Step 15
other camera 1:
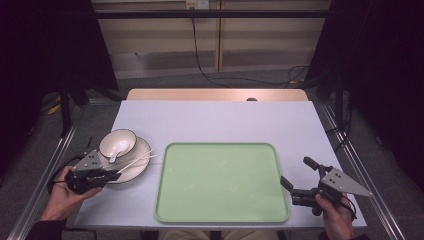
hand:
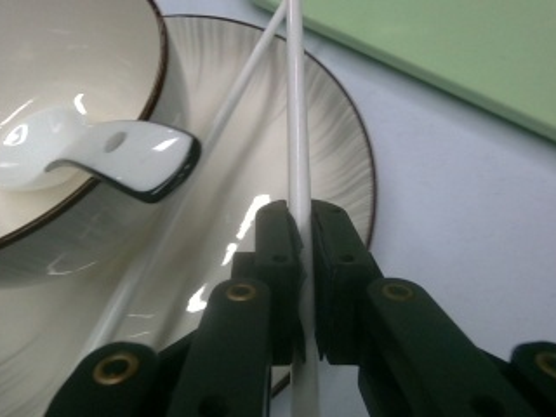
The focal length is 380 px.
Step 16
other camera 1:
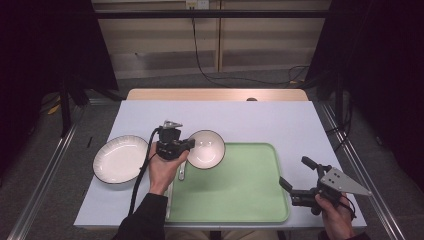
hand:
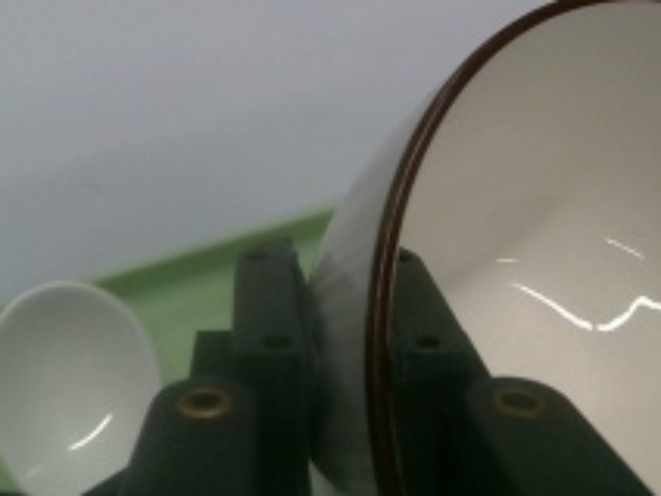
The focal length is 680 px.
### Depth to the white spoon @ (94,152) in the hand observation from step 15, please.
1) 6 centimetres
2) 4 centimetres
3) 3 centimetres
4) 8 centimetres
4

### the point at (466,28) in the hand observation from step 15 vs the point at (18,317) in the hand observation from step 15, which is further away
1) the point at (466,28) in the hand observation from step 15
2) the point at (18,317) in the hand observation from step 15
1

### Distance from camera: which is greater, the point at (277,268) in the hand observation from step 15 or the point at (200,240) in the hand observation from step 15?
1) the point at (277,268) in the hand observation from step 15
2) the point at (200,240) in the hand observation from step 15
2

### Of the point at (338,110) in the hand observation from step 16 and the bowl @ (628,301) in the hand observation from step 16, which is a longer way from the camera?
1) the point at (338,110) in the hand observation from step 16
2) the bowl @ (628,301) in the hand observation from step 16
1

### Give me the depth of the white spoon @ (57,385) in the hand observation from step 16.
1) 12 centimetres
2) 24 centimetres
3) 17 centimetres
3

